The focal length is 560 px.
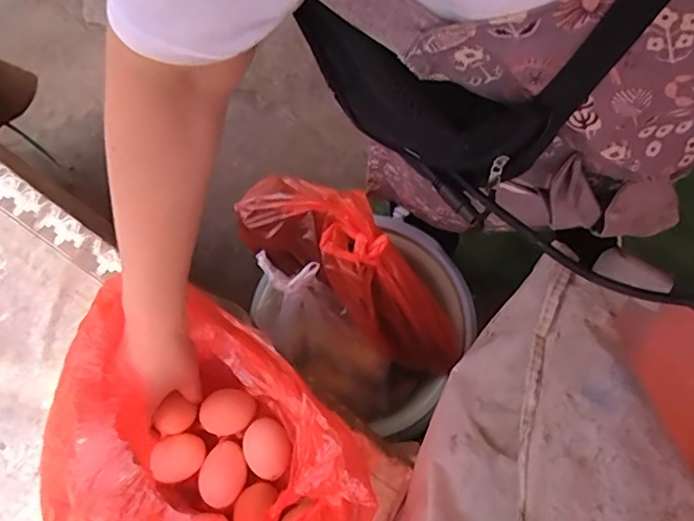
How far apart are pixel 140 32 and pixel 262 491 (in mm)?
403

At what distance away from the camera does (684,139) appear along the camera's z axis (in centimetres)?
30.3

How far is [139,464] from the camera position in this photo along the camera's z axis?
0.436 meters

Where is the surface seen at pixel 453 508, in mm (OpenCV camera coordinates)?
(84, 195, 437)

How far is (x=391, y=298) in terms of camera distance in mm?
768

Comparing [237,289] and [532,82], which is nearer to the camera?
[532,82]

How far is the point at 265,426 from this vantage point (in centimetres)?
54.7

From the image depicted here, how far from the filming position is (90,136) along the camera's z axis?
154.4 centimetres

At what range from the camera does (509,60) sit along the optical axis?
24.8 cm

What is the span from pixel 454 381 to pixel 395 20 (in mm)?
349

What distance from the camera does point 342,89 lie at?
33.2 centimetres

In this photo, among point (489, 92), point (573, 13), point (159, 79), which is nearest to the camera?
point (573, 13)

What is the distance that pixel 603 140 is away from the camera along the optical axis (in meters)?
0.290

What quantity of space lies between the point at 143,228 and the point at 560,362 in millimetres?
327

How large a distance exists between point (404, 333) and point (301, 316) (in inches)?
5.64

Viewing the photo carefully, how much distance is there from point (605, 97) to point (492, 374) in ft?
0.943

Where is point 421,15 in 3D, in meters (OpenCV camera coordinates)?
(0.033, -0.106, 0.241)

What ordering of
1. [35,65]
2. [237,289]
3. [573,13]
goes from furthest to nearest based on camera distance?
[35,65] > [237,289] > [573,13]

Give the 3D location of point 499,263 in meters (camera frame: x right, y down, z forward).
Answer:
(0.331, 0.006, 1.195)

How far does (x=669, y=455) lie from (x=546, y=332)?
126mm

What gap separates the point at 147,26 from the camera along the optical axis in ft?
1.005

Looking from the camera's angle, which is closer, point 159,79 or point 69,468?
point 159,79

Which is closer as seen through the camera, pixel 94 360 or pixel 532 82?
pixel 532 82
